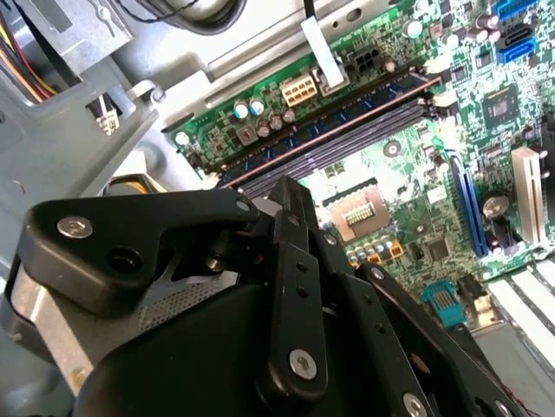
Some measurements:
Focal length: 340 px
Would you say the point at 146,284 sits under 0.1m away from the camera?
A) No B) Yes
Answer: B)
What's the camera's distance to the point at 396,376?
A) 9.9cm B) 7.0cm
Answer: B)
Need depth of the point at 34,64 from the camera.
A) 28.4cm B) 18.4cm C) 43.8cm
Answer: B)
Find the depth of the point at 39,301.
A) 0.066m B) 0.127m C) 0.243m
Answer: A)
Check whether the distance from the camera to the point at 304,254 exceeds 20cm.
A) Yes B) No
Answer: B)
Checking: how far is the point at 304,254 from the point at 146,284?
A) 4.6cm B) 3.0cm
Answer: A)
